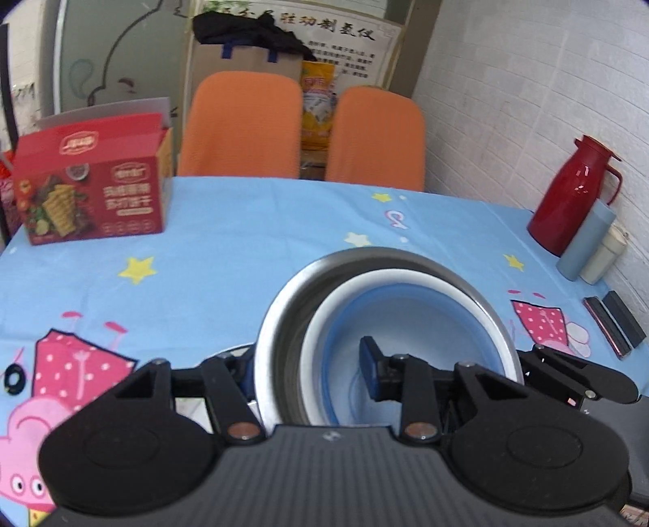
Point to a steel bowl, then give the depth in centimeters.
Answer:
[276, 324], 11.9 centimeters

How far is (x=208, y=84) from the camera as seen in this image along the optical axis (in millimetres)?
714

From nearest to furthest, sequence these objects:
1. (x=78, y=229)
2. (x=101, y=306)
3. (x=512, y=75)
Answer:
(x=101, y=306) → (x=78, y=229) → (x=512, y=75)

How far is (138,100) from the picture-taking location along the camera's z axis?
0.287 metres

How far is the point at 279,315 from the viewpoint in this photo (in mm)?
122

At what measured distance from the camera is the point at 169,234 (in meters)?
0.348

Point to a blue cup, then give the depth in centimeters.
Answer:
(584, 247), 46.1 centimeters

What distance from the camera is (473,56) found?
2.801 ft

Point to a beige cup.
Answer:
[604,260]

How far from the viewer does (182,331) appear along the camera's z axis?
25.2 centimetres

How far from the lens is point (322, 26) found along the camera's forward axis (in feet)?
3.227

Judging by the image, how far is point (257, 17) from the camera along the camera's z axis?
873 millimetres

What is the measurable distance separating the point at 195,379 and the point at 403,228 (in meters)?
0.435

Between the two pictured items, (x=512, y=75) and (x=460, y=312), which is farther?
(x=512, y=75)

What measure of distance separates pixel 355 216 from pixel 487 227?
302mm

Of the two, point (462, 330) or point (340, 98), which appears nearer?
point (462, 330)

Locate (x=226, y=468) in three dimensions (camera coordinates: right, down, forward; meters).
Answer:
(-0.021, 0.038, 0.046)

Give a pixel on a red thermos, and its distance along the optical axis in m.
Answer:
(576, 191), 0.499 m

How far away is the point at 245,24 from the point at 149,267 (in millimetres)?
1046

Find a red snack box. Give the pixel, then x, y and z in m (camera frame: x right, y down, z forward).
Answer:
(93, 191), at (-0.289, -0.095, 0.266)

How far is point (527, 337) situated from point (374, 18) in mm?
1359

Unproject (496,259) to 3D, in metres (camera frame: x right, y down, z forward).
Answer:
(0.285, -0.020, 0.484)
